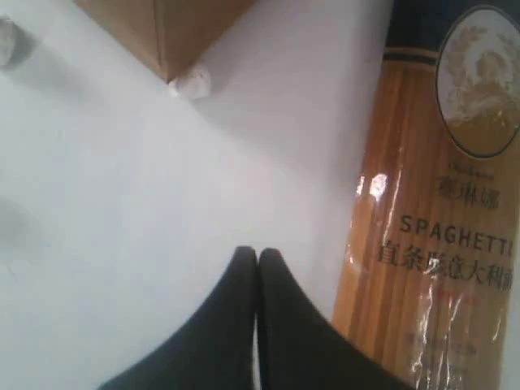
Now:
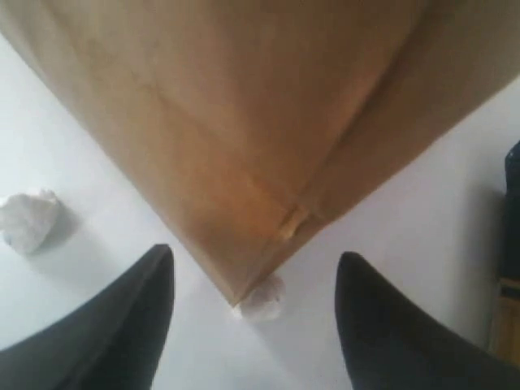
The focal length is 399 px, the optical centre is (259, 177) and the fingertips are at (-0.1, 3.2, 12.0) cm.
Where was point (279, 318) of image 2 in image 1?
[210, 95]
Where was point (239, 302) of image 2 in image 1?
[172, 81]
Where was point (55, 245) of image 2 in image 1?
[21, 58]
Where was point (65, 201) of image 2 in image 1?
[19, 21]
